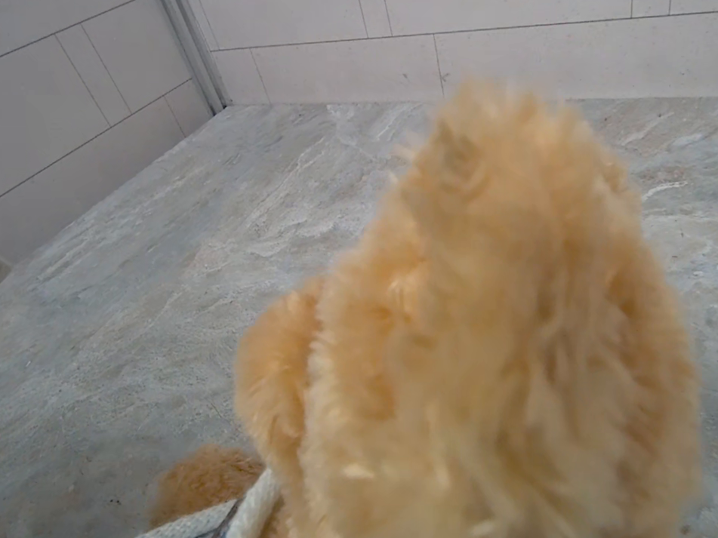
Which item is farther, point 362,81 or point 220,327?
point 362,81

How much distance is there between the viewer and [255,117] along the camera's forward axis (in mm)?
774

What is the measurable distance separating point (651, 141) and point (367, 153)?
0.306 meters

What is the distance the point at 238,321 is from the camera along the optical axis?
1.437ft

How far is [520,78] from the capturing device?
1.981 feet

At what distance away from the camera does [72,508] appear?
0.354m

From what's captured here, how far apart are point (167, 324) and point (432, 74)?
1.422 ft

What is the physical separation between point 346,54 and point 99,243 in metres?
0.379

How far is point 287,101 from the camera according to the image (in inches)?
32.52

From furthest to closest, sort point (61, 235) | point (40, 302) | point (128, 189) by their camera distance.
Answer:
point (128, 189) → point (61, 235) → point (40, 302)

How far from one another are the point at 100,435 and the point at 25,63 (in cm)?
49.9

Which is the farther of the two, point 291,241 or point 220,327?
point 291,241

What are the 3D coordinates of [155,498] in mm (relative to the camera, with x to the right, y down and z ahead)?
(-119, 128, 337)

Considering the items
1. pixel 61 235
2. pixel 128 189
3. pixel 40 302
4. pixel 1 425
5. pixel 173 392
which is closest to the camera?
pixel 173 392

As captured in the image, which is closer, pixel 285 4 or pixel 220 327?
pixel 220 327

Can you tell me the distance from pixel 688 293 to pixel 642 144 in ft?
0.636

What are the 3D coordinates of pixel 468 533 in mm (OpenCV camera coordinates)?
(15, 33, 69)

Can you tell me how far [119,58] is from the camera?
0.761 m

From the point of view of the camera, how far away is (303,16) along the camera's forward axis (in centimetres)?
71.3

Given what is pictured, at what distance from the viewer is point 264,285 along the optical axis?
1.518 feet

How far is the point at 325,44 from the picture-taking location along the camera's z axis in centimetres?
72.3

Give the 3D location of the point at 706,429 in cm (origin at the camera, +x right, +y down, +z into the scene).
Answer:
(18.7, 8.1, 25.3)

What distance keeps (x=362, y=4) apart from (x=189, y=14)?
0.300 m
